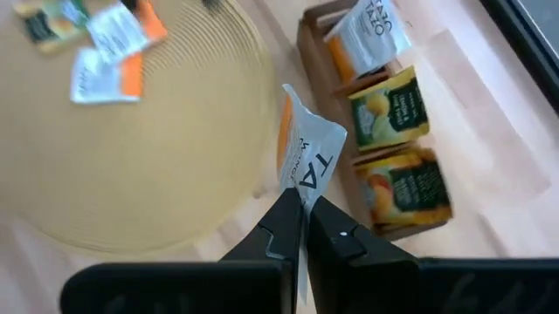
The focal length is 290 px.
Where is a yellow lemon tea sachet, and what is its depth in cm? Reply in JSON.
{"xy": [389, 112], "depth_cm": 28.5}
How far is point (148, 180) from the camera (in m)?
0.332
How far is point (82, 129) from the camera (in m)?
0.337
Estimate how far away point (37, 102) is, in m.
0.339
